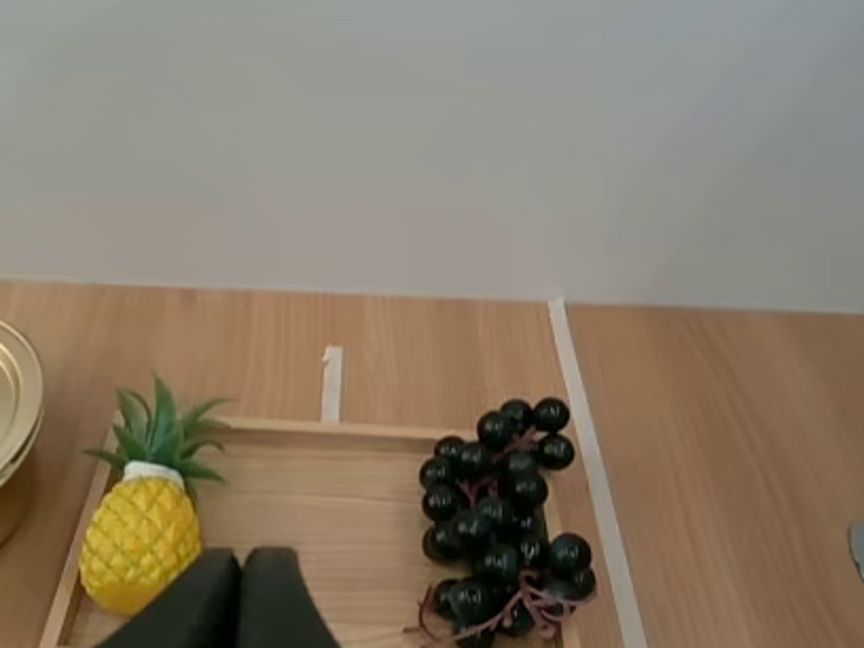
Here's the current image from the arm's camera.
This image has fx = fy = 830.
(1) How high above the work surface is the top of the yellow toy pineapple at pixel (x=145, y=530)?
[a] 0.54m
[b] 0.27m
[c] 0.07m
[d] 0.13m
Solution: c
